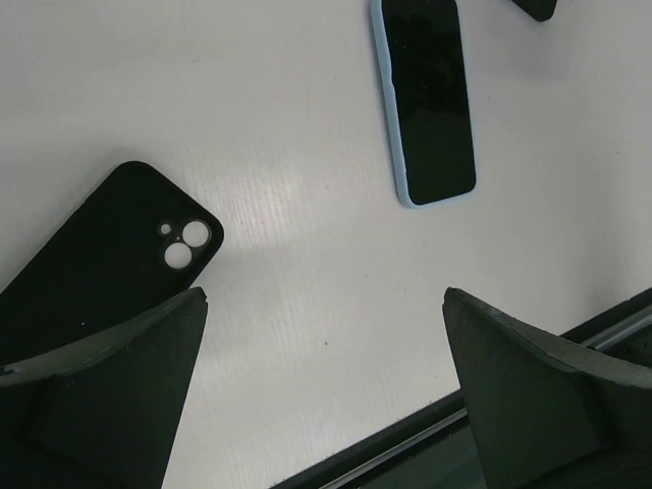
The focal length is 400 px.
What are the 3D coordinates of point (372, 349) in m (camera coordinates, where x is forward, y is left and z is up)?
(0.327, -0.036, -0.081)

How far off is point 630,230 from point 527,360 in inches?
20.26

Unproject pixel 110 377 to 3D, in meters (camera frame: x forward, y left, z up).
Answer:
(0.084, 0.046, -0.027)

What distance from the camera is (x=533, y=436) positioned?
85 millimetres

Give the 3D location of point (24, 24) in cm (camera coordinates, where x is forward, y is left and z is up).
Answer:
(20.9, 16.0, 11.9)

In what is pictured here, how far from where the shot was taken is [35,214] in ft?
0.715

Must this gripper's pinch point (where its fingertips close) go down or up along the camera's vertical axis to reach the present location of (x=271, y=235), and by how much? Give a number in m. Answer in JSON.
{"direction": "up", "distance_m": 0.028}

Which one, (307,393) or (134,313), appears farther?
(307,393)

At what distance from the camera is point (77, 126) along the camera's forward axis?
224mm

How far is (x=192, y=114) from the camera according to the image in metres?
0.250

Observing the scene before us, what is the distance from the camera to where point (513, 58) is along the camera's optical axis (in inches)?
14.52

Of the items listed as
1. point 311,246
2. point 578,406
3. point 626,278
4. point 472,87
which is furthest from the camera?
point 626,278

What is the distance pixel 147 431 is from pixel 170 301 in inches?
1.59

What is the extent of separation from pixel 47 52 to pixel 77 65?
15mm

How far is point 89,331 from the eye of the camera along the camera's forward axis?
0.232 m

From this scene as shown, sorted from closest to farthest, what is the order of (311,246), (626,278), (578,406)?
(578,406), (311,246), (626,278)

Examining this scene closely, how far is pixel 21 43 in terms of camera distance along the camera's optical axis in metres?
0.209

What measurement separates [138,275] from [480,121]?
30.7cm

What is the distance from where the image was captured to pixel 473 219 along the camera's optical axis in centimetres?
36.4

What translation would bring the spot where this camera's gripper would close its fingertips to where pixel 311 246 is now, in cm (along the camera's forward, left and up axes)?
(14.5, 1.1, 2.1)

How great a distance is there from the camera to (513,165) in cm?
38.2

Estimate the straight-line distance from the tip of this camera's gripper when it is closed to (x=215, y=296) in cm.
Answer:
13.9

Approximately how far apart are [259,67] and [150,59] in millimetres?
67

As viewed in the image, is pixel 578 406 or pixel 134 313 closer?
pixel 578 406

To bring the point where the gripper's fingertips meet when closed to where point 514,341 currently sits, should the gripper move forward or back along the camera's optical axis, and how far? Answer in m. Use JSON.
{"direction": "back", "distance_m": 0.057}

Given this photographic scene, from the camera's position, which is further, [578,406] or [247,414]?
[247,414]

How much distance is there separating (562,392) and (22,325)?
0.256 metres
